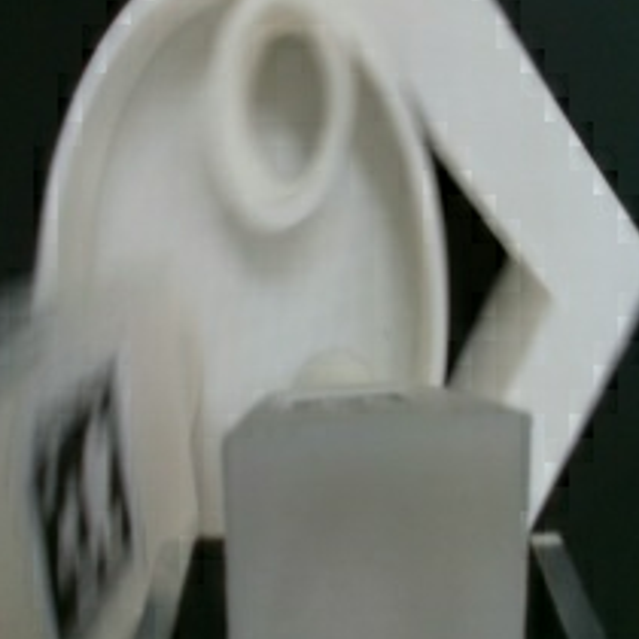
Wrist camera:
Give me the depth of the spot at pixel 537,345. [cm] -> roughly 12.0 cm
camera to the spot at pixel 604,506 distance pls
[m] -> roughly 0.160 m
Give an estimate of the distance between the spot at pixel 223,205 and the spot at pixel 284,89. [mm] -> roughly 25 mm
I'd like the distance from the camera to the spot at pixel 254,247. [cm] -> roughly 13.7 cm
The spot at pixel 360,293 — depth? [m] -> roughly 0.139 m
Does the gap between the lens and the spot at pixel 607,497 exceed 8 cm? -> yep
